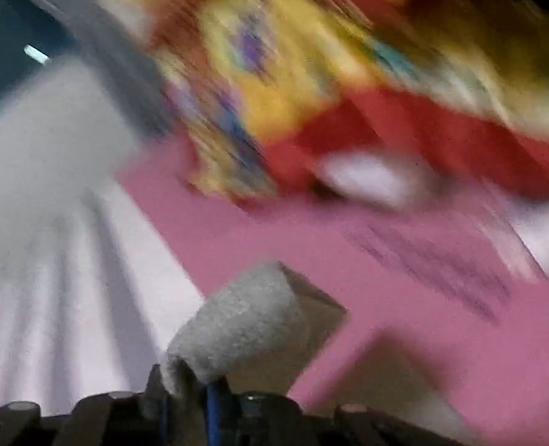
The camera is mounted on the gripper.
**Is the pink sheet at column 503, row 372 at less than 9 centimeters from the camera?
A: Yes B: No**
B

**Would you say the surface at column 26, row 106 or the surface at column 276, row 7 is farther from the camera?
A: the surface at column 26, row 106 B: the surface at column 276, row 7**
A

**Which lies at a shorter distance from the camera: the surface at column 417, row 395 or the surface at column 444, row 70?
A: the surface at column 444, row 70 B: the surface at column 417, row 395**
B

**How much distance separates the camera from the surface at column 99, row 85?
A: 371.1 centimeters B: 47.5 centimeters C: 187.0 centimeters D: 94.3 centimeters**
C

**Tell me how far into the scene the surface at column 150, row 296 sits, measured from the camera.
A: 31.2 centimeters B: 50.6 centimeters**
B

